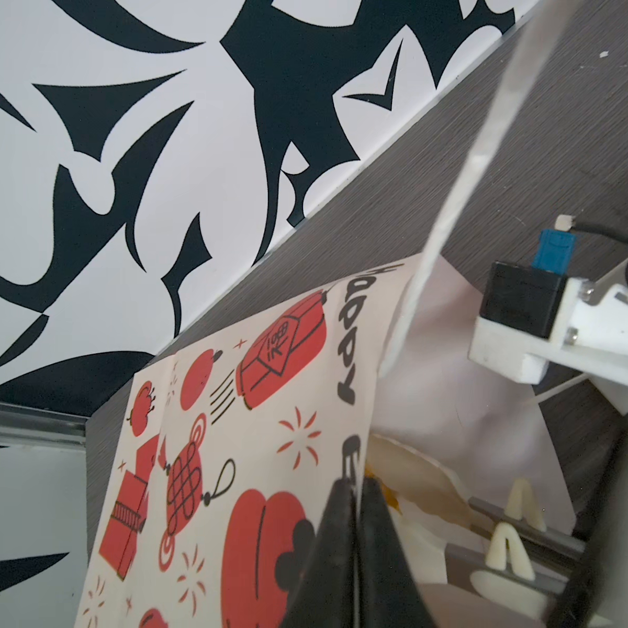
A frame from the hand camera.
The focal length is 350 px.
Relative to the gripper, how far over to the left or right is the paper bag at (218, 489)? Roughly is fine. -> 5 centimeters left
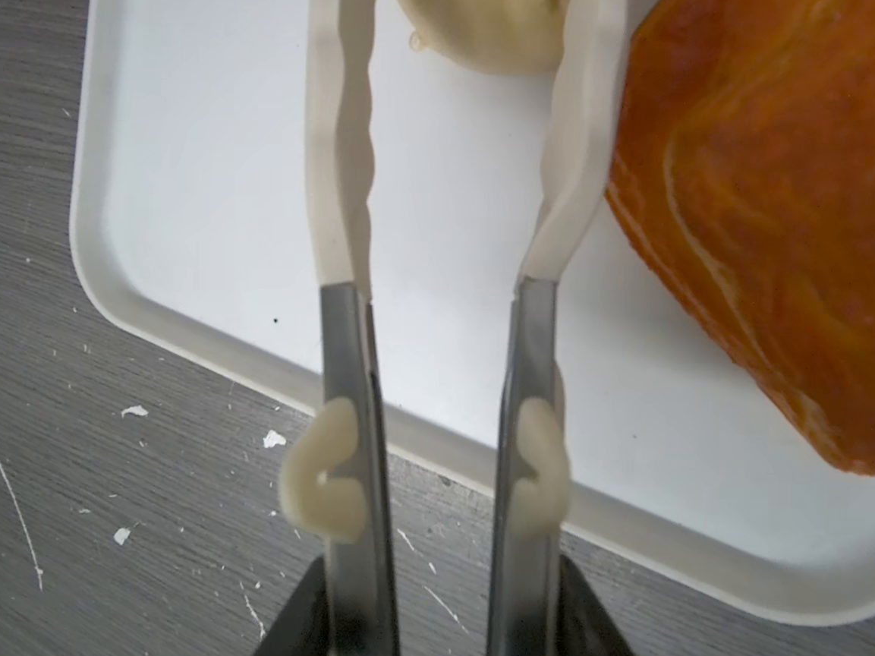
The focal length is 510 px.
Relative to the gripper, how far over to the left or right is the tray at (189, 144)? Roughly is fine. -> 10 centimeters left
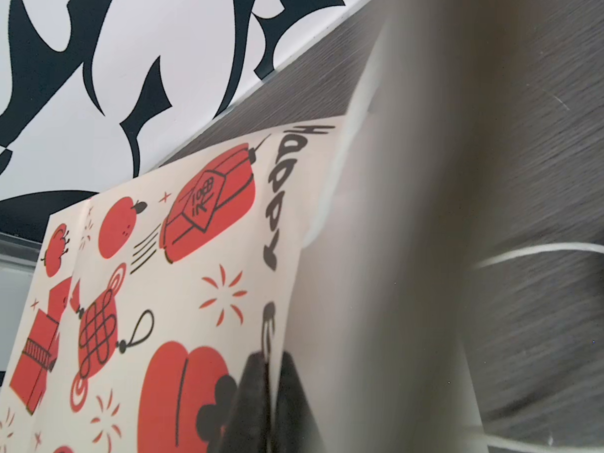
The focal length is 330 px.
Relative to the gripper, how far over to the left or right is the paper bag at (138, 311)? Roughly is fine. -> 6 centimeters left
